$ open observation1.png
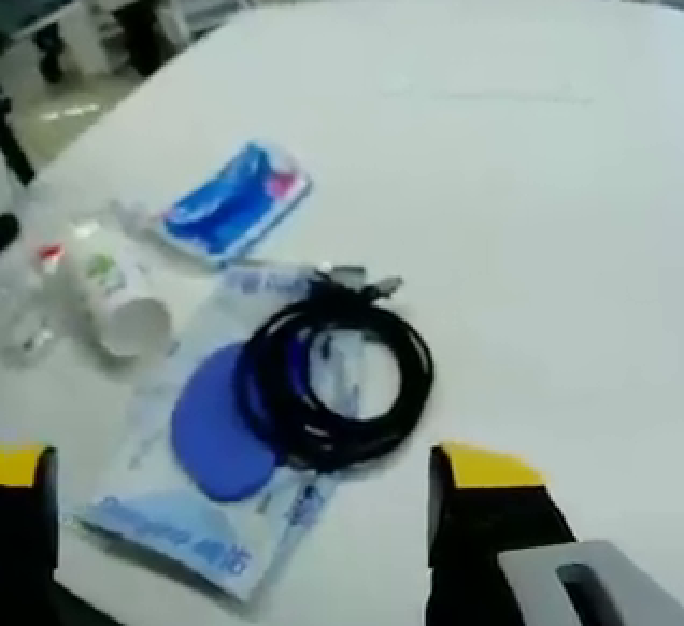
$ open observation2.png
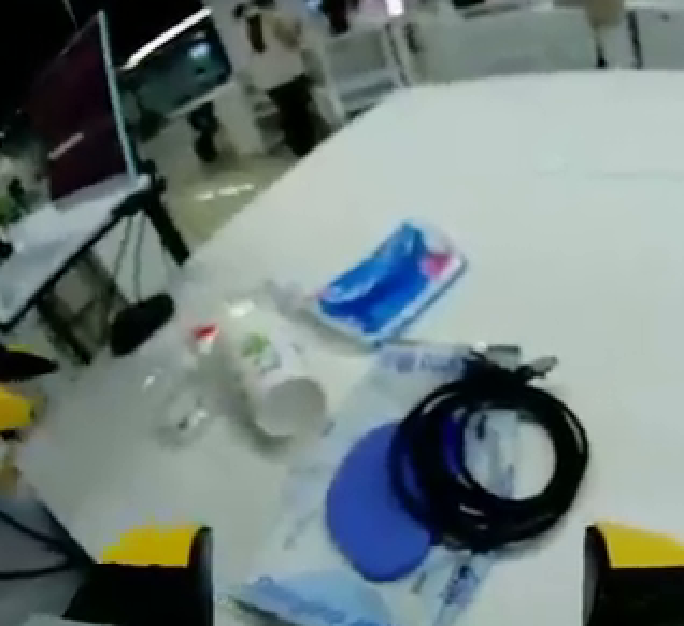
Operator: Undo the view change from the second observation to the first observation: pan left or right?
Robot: Left.
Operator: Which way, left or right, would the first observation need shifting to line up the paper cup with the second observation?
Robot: Right.
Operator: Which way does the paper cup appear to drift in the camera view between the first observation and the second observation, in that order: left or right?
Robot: Right.
